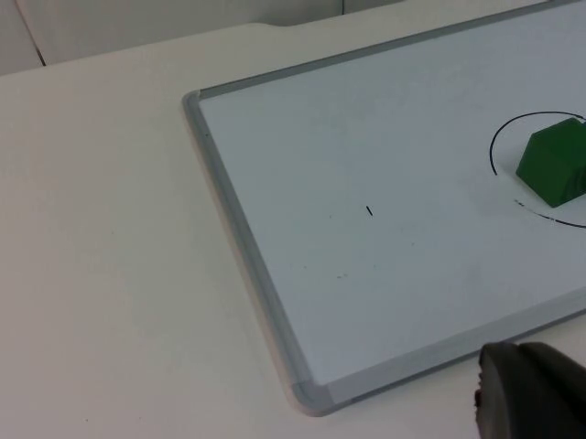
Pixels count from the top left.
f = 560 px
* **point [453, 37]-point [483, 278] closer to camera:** point [483, 278]
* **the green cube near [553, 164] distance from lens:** 48.0 centimetres
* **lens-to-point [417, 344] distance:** 41.9 centimetres
